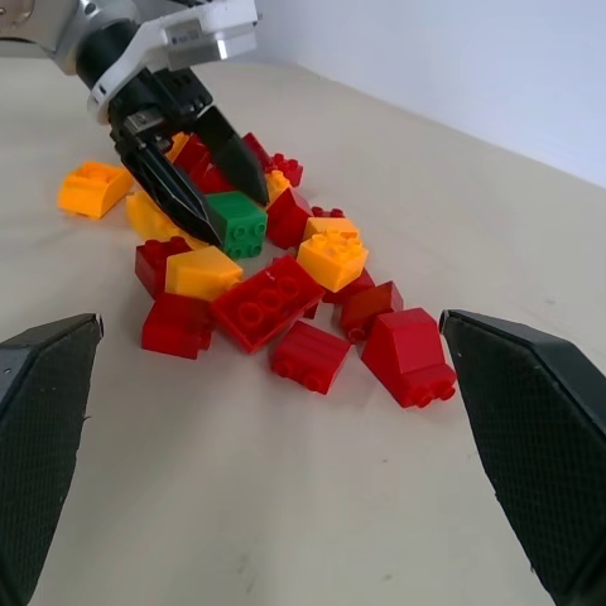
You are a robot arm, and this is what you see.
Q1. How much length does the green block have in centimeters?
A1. About 4.5 centimetres

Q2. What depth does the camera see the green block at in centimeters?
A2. About 31.0 centimetres

